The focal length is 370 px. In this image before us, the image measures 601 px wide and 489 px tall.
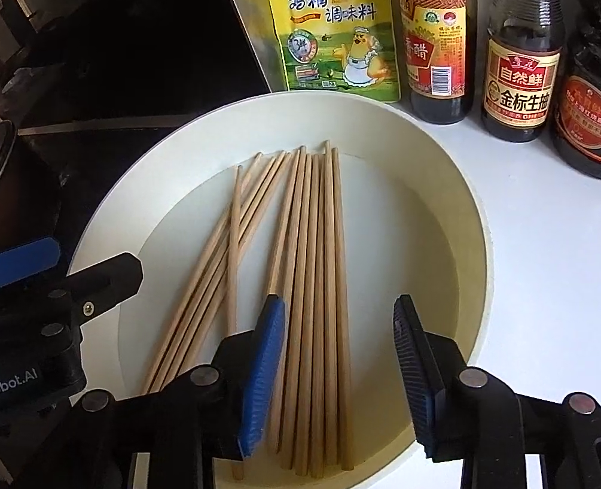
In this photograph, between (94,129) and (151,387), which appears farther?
(94,129)

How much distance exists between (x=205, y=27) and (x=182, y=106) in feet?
0.420

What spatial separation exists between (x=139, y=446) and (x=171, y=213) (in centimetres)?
27.5

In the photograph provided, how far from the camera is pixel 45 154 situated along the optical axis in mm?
555

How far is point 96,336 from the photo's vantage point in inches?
9.80

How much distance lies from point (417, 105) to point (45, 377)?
33.9 centimetres

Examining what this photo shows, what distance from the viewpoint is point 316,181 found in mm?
284

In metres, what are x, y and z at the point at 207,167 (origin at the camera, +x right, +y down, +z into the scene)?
(-0.085, -0.069, 0.321)

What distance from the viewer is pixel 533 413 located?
6.5 cm

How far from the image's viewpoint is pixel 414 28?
0.797ft

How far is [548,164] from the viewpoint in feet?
0.869

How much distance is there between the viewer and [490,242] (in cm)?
16.4

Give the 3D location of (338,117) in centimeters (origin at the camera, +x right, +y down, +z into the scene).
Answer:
(2.8, -9.7, 26.9)

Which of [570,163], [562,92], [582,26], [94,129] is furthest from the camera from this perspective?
[94,129]

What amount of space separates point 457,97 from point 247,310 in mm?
251

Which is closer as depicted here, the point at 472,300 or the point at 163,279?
the point at 472,300

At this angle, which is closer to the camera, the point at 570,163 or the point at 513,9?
the point at 513,9

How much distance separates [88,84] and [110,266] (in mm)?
456

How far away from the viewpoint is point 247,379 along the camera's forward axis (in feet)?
0.268

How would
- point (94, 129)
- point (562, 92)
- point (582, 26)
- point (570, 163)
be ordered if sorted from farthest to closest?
point (94, 129) > point (570, 163) > point (562, 92) > point (582, 26)

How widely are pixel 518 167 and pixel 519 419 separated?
27.7cm

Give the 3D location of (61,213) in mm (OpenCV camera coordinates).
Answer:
(-252, -27, 327)

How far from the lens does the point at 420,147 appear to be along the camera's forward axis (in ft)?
0.739
